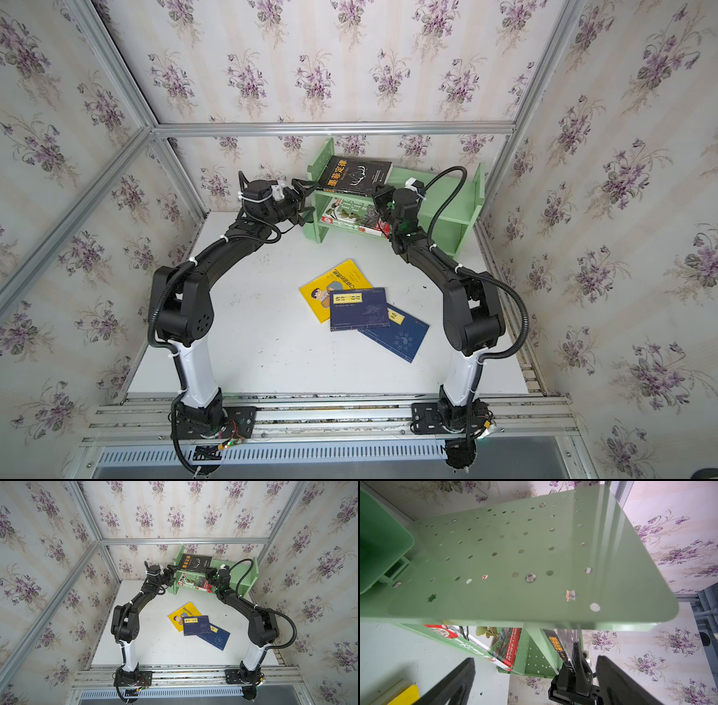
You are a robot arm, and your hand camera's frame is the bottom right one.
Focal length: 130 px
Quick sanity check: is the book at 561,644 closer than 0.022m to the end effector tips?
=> nope
